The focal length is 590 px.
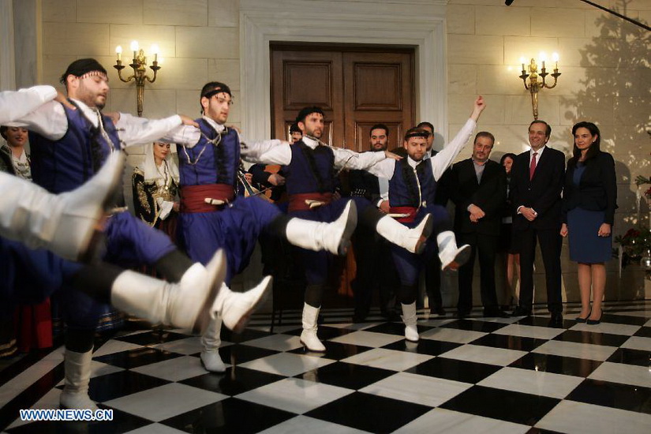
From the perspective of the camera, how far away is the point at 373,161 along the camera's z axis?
413cm

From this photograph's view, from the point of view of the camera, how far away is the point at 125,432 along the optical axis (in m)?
2.40

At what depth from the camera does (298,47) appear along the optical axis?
18.7 feet

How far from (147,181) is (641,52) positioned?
16.7ft

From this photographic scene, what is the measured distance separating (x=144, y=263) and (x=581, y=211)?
351 centimetres

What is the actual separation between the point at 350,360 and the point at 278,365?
17.4 inches

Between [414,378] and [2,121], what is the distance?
2284 millimetres

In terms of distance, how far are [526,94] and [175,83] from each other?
341cm

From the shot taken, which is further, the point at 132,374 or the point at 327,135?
the point at 327,135

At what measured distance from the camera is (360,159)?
4.08 metres

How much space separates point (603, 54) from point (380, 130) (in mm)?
2789

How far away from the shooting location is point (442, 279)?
5707 millimetres

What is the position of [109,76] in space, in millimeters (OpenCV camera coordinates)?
(-1931, -1258, 5281)

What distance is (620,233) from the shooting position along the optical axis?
19.6 ft

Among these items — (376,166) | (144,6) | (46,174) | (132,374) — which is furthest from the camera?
(144,6)

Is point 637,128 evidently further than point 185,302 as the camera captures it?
Yes

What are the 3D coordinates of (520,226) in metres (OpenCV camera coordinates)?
(1.61, 0.08, 4.90)

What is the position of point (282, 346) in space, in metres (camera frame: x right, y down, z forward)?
(-0.29, 0.87, 3.99)

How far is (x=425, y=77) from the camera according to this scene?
5738 mm

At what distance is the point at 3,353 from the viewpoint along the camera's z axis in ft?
12.1

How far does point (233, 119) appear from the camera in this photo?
213 inches

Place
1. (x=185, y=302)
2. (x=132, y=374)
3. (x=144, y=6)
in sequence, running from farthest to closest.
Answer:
(x=144, y=6)
(x=132, y=374)
(x=185, y=302)

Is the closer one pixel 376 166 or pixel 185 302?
pixel 185 302
